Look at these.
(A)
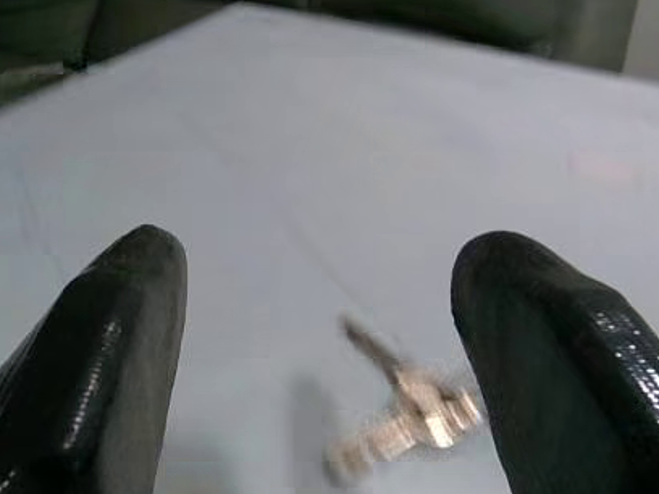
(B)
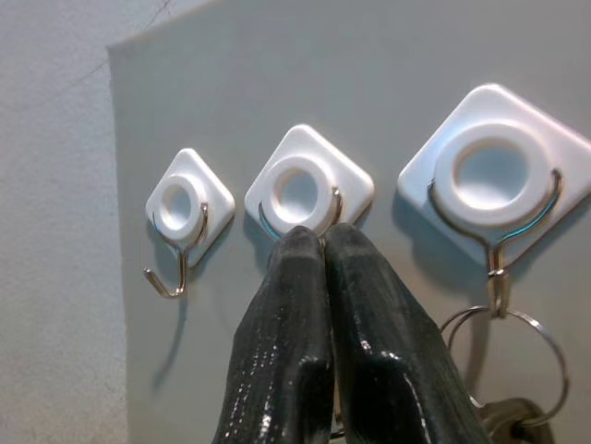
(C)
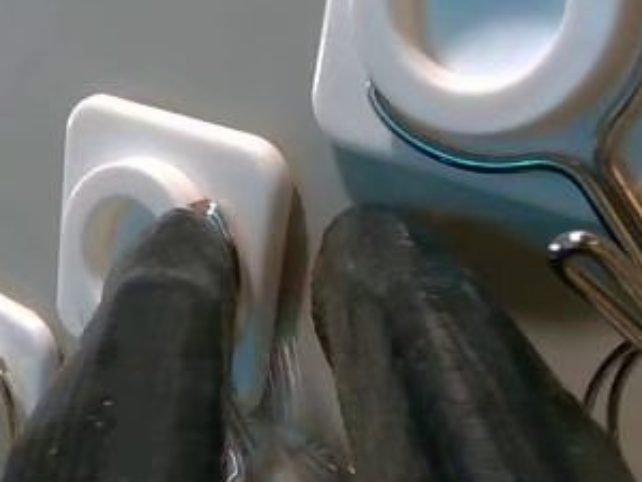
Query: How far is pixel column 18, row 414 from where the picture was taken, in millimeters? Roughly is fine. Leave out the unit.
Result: 167
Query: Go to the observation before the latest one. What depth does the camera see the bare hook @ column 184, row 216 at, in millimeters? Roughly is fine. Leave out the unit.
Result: 180
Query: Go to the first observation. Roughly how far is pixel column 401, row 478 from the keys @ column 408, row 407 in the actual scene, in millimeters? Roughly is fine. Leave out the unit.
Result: 29
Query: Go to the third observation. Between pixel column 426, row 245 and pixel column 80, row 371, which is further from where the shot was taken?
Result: pixel column 426, row 245
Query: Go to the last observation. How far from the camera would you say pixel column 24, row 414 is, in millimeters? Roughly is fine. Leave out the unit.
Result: 166
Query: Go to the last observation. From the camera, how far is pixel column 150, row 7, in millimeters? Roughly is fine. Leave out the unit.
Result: 133
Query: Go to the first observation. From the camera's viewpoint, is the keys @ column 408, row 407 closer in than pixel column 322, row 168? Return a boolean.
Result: true
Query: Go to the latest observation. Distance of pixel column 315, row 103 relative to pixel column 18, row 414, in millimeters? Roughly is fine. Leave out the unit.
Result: 95
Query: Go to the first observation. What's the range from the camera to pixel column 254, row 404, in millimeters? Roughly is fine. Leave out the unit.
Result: 209
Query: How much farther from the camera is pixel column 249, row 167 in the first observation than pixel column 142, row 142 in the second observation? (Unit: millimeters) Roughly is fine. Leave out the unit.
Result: 165
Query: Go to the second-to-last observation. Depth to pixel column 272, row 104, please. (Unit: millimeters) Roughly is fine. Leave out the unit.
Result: 161
